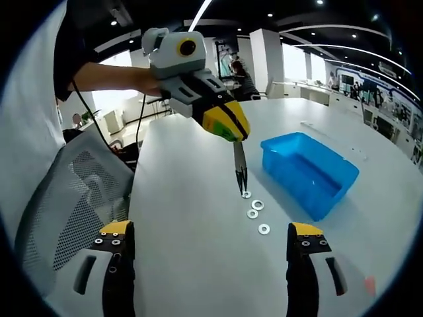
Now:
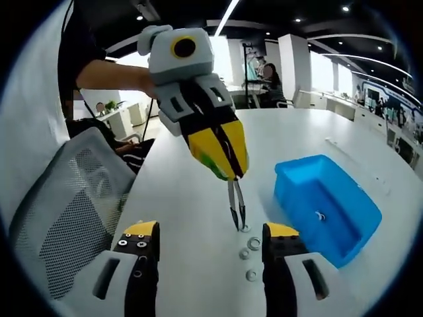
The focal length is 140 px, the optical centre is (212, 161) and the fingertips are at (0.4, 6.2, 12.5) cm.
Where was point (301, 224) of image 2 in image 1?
[291, 187]
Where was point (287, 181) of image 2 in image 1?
[273, 154]
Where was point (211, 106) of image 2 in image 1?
[212, 92]
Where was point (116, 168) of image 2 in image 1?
[115, 168]
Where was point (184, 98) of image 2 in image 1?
[189, 87]
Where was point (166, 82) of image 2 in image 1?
[170, 76]
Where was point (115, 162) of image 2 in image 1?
[114, 161]
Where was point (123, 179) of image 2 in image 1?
[122, 178]
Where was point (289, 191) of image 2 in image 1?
[276, 161]
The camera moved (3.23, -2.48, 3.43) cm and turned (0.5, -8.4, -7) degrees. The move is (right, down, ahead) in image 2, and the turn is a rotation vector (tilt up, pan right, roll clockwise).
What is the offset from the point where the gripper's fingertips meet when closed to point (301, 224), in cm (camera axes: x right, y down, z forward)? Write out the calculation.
Same point in image 1: (291, 187)
Lens distortion: too large to triangulate
Depth by eye ≈ 13.3 cm
Right of the camera ≈ 11.0 cm
Down from the camera ≈ 7.8 cm
Offset = (right, down, depth) − fingertips = (11.0, 7.8, 13.3) − (0.4, 6.2, 12.5) = (10.6, 1.6, 0.8) cm
Between the fingers? no
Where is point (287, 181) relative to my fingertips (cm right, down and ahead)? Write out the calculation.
Same point in image 1: (273, 154)
Lens distortion: too large to triangulate
Depth by eye ≈ 16.2 cm
Right of the camera ≈ 9.8 cm
Down from the camera ≈ 2.6 cm
Offset = (right, down, depth) − fingertips = (9.8, 2.6, 16.2) − (0.4, 6.2, 12.5) = (9.4, -3.6, 3.7) cm
Between the fingers? no
